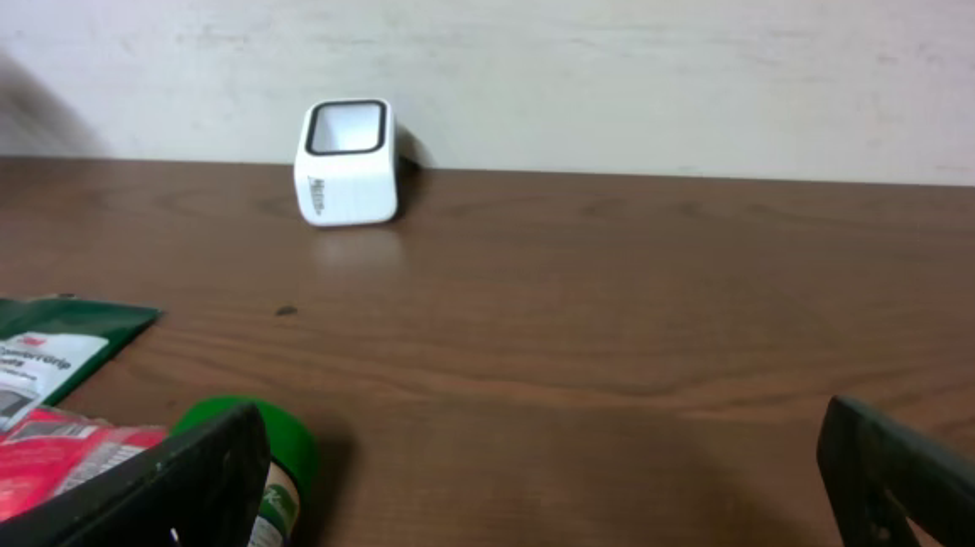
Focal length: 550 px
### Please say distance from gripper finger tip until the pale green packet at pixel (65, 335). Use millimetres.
411 mm.

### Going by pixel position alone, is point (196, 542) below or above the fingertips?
Below.

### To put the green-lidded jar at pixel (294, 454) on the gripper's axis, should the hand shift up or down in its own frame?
Down.

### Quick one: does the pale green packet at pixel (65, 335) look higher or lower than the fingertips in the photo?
Higher.

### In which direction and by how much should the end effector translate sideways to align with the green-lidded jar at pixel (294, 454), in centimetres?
10.5 cm to the left.

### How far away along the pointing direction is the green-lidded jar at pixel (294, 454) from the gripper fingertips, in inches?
4.2 in.

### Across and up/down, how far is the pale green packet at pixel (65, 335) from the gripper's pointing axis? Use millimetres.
314 mm to the left, then 130 mm down.

